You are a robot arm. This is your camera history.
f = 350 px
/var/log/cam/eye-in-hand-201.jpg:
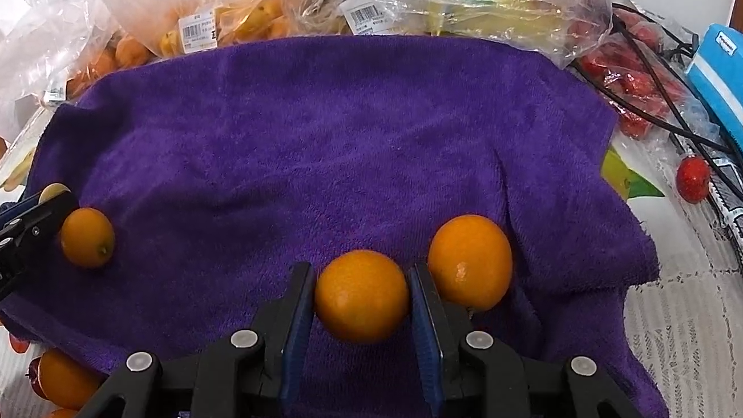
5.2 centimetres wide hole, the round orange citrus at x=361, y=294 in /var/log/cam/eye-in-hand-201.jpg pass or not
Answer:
yep
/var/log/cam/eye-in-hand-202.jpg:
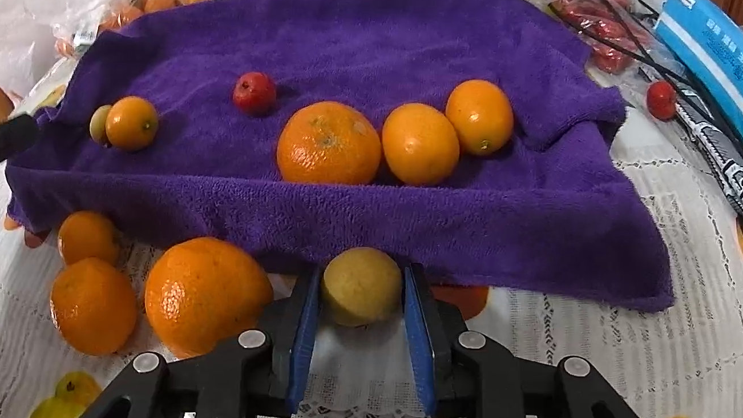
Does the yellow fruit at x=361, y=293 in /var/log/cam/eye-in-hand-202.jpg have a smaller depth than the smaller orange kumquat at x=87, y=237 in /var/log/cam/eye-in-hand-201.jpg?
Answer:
yep
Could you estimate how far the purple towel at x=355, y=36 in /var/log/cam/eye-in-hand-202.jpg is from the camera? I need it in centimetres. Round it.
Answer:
24
